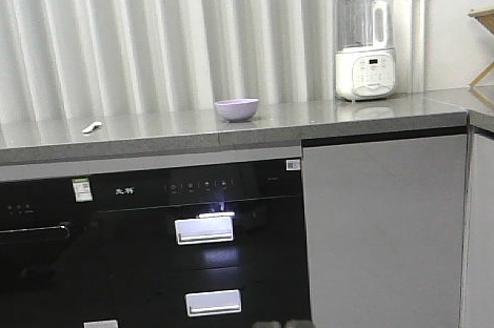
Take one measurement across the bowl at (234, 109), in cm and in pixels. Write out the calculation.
Actual size ≈ 11.5 cm
Opposite edges: (217, 111), (256, 108)
Size in the image = √((256 − 217)² + (111 − 108)²) = 39 px
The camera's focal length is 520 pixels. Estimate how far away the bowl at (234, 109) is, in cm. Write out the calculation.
Depth = focal length × actual size / size in the image = 520 × 11.5 / 39 = 153.3 cm
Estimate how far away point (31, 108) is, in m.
2.027
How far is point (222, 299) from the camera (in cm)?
161.0
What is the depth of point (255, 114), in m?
1.737
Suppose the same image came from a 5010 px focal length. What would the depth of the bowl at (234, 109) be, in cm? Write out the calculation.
Depth = focal length × actual size / size in the image = 5010 × 11.5 / 39 = 1477.3 cm
